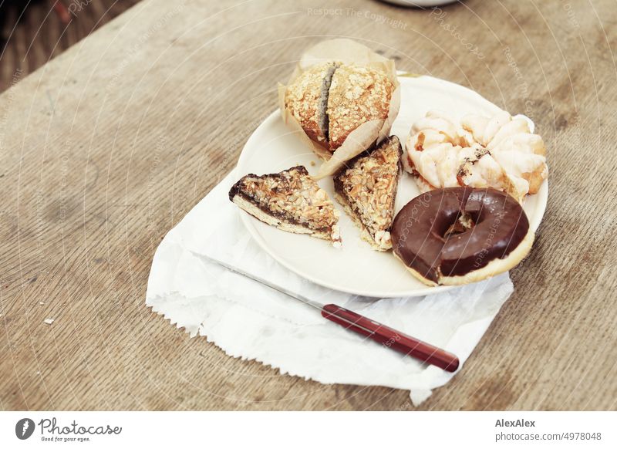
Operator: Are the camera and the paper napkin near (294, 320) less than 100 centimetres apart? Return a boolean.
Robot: True
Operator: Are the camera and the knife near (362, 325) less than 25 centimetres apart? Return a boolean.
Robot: False
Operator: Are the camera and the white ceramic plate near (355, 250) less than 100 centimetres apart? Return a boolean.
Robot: True
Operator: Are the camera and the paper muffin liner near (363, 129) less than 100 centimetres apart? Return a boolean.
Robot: True
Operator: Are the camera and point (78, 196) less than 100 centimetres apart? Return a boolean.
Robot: True
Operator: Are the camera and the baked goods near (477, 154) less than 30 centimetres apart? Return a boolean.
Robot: False
